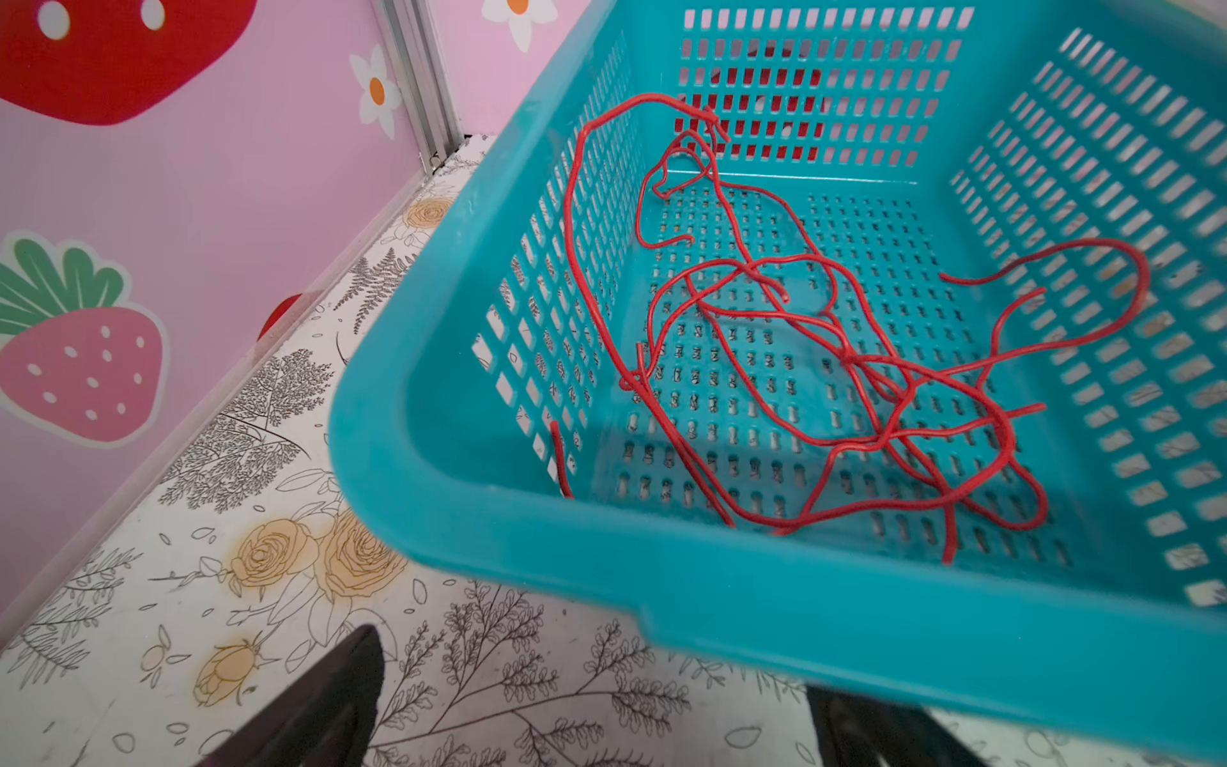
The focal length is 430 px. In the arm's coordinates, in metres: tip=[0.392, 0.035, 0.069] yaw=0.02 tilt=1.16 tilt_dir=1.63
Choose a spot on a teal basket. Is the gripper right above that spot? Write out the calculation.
Teal basket: at (956, 137)
Where the gripper would land: (592, 651)
Error right in the picture: about 0.231 m
Error up in the picture: about 0.273 m
Picture right, in the arm's axes = (cos(yaw), sin(yaw)) = (cos(0.02), sin(0.02)) = (1.000, 0.020)
Picture up, in the arm's axes = (-sin(yaw), cos(yaw)) = (-0.020, 1.000)
Move = error right * picture right + error up * picture up = 0.231 * (1.000, 0.020) + 0.273 * (-0.020, 1.000) = (0.226, 0.278) m
New position = tip + move = (0.392, 0.035) + (0.226, 0.278) = (0.618, 0.313) m
Length of the move = sqrt(0.226^2 + 0.278^2) = 0.358 m
Lined up (within 0.02 m)? 0.358 >= 0.02, so no
